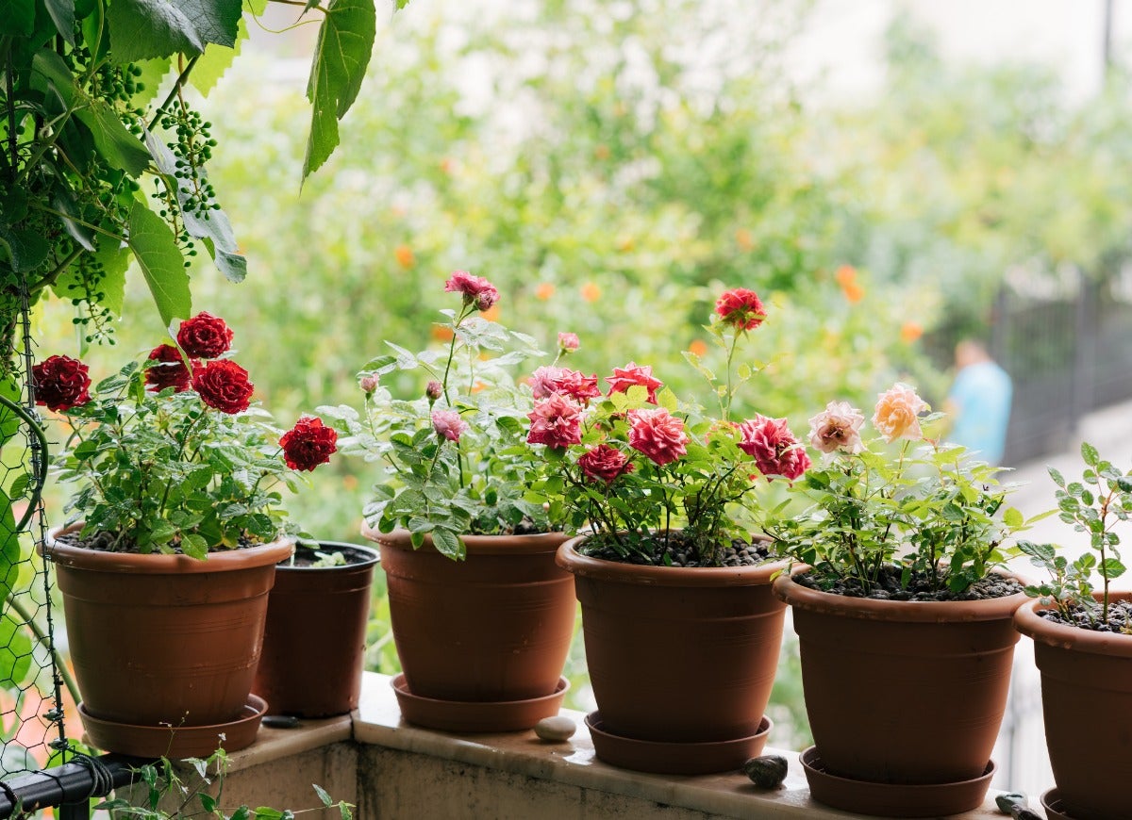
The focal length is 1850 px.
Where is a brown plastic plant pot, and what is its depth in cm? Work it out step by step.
Location: (165, 630)
Opposite edges: (68, 628), (262, 632)
Size in the image = sqrt((262 - 68)^2 + (632 - 628)^2) = 194 px
Real size: about 16.5 cm
Depth = focal length * real size / size in the image = 1850 * 16.5 / 194 = 157.3 cm
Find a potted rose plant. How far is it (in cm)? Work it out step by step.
Location: (672, 560)
Opposite edges: (685, 770), (723, 295)
Size in the image = sqrt((723 - 685)^2 + (770 - 295)^2) = 477 px
Real size: about 40.5 cm
Depth = focal length * real size / size in the image = 1850 * 40.5 / 477 = 157.1 cm
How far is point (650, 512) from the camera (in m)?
1.585
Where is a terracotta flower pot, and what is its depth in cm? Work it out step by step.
Location: (904, 682)
Opposite edges: (802, 650), (1001, 713)
Size in the image = sqrt((1001 - 802)^2 + (713 - 650)^2) = 209 px
Real size: about 16.6 cm
Depth = focal length * real size / size in the image = 1850 * 16.6 / 209 = 146.9 cm
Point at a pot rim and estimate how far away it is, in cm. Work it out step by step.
Location: (895, 606)
Opposite edges: (775, 593), (1023, 604)
Size in the image = sqrt((1023 - 775)^2 + (604 - 593)^2) = 248 px
Real size: about 19.3 cm
Depth = focal length * real size / size in the image = 1850 * 19.3 / 248 = 144.0 cm
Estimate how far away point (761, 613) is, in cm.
156.7
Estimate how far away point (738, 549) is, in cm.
162.5
